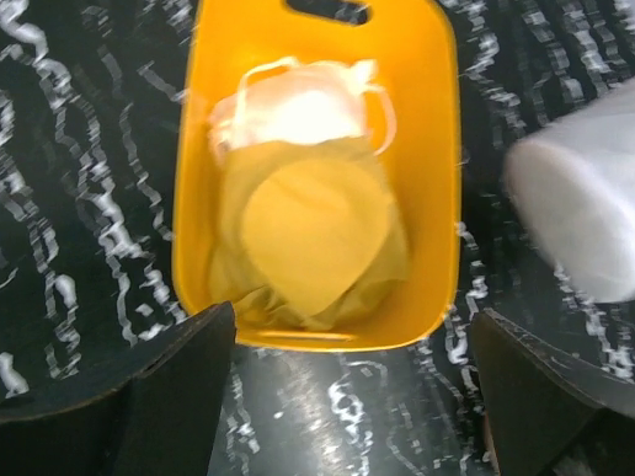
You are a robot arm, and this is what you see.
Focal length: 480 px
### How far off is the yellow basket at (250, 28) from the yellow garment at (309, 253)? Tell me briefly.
Best guess: 21.5 centimetres.

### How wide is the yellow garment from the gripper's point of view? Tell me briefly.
Probably around 16.1 centimetres.

